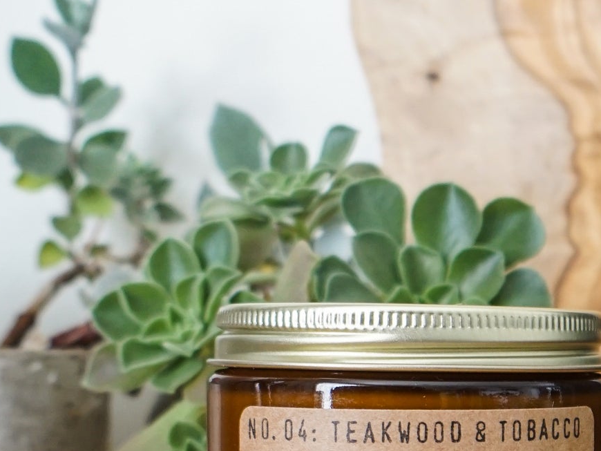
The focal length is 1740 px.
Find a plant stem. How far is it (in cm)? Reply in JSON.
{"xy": [42, 302], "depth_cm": 45.2}
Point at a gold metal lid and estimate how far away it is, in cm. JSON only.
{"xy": [408, 338], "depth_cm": 30.9}
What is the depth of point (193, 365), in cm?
38.8
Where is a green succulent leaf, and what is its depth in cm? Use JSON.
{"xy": [148, 448], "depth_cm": 39.8}
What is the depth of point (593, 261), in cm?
44.5
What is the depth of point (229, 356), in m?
0.330
